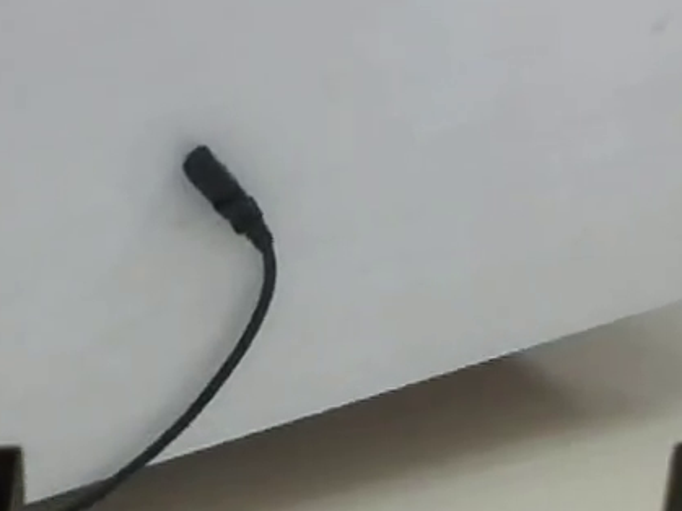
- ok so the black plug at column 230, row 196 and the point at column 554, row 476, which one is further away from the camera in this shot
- I think the point at column 554, row 476.
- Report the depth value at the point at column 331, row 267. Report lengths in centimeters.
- Its depth is about 63.4 cm.
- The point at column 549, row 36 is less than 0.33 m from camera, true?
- Nope.
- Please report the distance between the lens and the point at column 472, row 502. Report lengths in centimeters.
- It's about 71.3 cm away.
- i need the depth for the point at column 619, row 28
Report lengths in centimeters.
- It's about 64.5 cm away.
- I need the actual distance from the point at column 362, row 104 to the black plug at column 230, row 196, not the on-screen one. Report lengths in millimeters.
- roughly 83 mm
